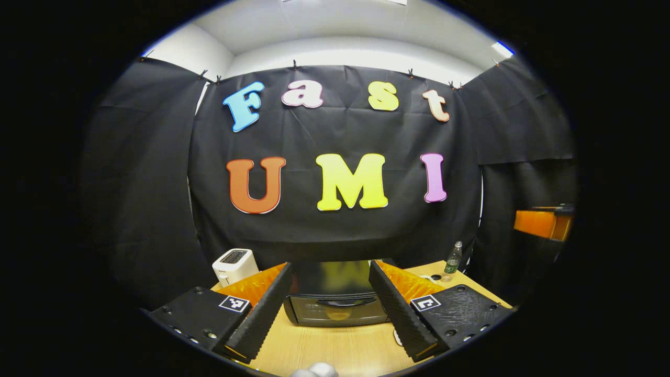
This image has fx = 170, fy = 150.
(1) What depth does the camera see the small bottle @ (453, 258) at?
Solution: 44.5 cm
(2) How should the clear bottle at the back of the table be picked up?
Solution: Grip it gently around its middle and keep it upright so it isn't crushed or tipped over.
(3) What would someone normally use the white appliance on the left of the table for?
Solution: Toasting bread
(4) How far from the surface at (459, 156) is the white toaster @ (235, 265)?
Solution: 117.8 cm
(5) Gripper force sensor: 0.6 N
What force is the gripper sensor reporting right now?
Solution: The gripper force sensor is reporting 0.6 N.
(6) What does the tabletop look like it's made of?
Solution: It appears to be made of light-coloured wood or a wood-effect laminate.
